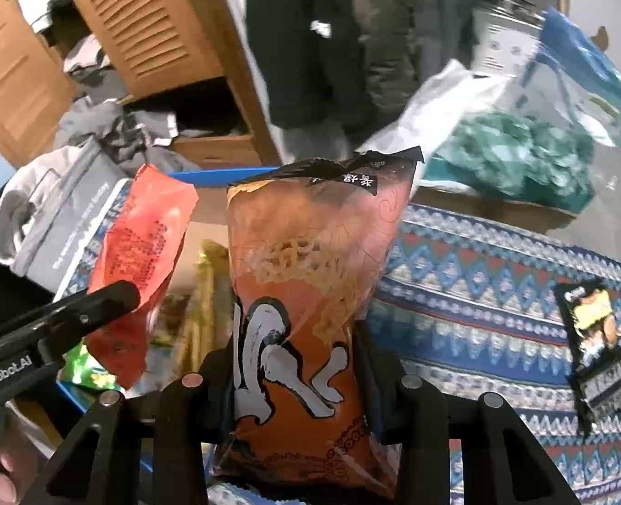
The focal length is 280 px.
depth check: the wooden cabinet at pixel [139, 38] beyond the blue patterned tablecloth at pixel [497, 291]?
Yes.
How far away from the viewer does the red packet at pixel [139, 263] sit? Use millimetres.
128 millimetres.
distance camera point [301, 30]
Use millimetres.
369 millimetres.
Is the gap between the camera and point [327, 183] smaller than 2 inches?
No.
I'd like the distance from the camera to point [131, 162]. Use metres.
0.767 metres.
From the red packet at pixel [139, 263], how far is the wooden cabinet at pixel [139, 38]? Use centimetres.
73.5 centimetres.
